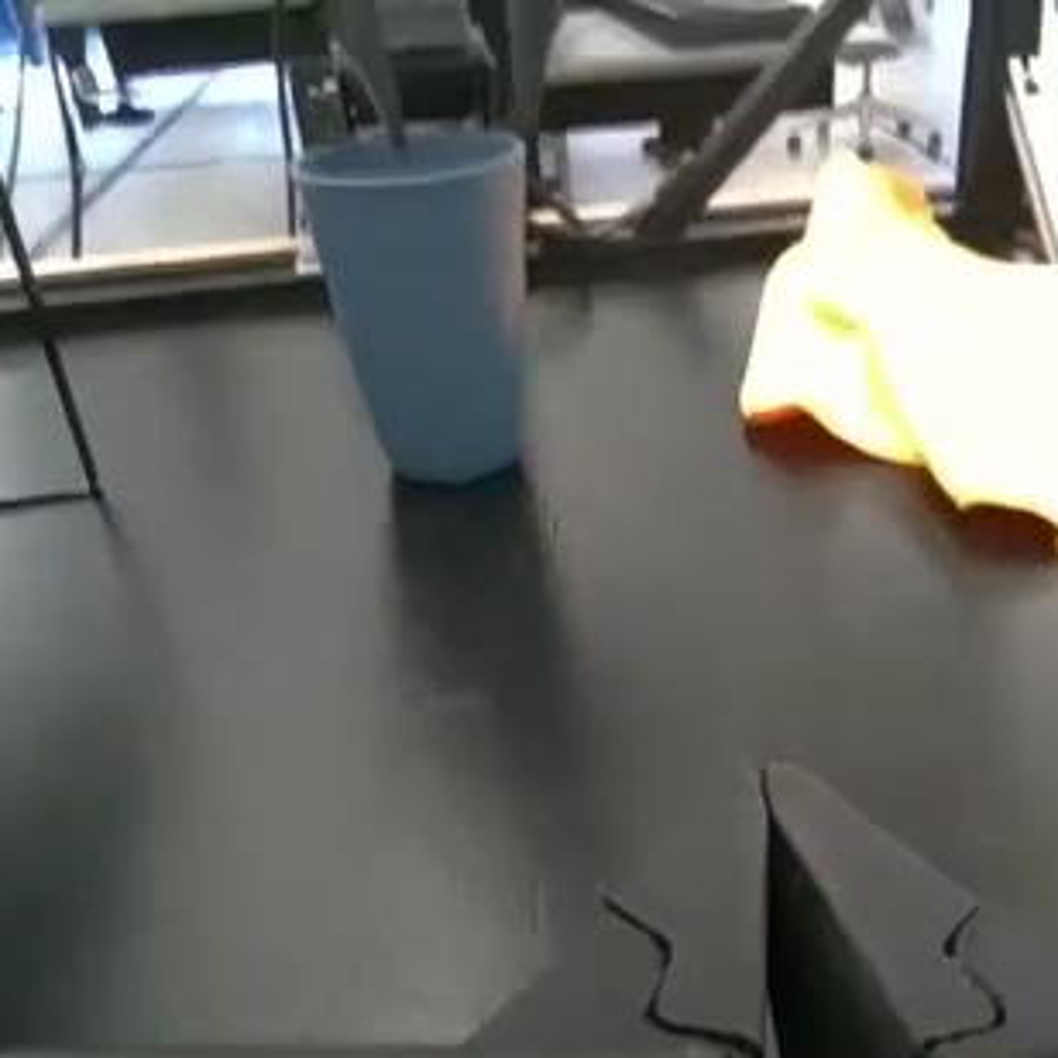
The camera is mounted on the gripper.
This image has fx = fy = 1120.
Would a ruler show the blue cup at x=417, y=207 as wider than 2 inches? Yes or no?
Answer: Yes
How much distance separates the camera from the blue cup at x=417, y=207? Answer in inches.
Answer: 15.1 inches
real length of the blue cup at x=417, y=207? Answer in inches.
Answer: 5.3 inches
